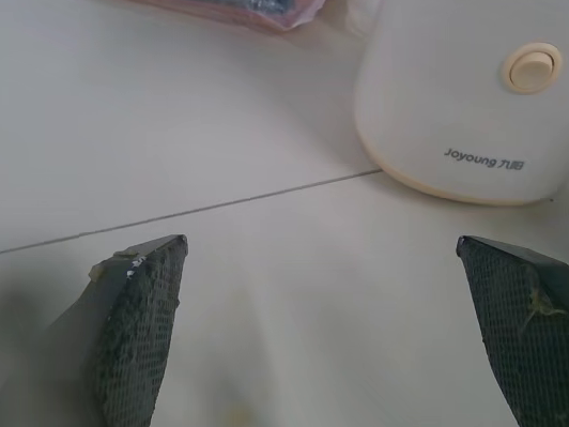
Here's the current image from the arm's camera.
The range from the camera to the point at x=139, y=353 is 69 millimeters.
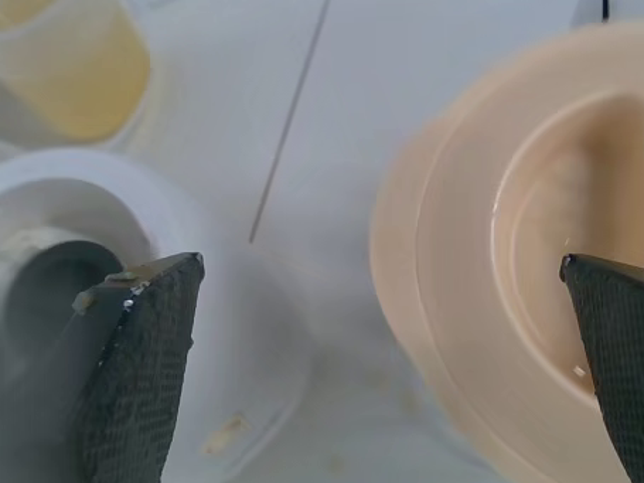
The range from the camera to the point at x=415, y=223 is 130 millimeters.
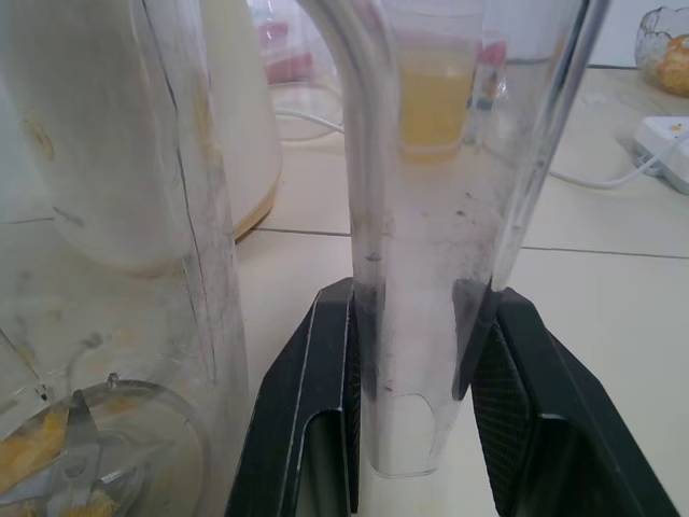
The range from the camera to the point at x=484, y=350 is 74 millimeters.
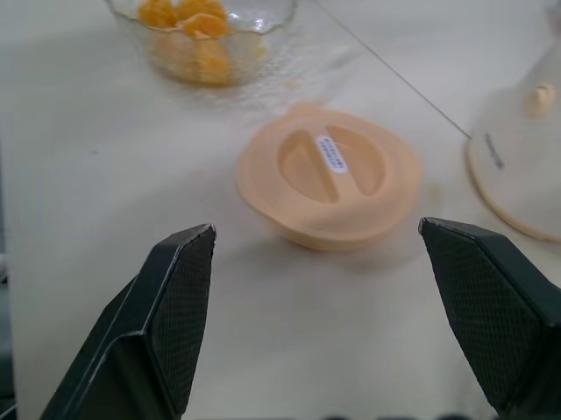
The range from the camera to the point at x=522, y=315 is 61 millimeters.
